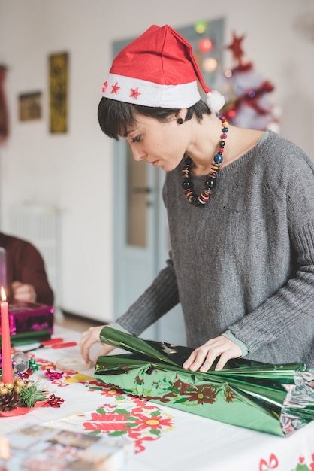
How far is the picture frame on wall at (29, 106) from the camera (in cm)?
527.5
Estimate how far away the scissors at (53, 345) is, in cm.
168.0
